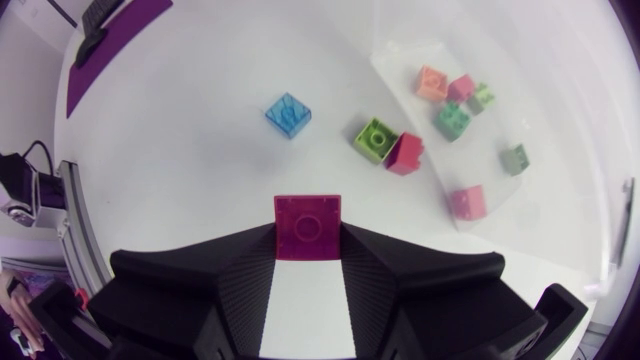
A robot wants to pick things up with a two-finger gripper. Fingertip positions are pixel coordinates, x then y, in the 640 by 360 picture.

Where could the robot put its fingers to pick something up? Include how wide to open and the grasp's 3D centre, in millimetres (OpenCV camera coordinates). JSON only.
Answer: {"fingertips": [[409, 69], [469, 112]], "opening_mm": 90, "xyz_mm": [153, -92, 225]}

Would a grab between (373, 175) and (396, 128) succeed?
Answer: Yes

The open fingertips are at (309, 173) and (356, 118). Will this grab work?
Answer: No

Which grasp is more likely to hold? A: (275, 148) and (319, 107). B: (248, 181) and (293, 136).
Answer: A

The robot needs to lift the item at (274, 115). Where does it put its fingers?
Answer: [[261, 144], [301, 88]]

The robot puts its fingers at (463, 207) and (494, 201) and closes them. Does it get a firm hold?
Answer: No

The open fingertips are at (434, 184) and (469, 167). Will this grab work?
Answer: No

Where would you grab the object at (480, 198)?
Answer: [[436, 182], [482, 222]]

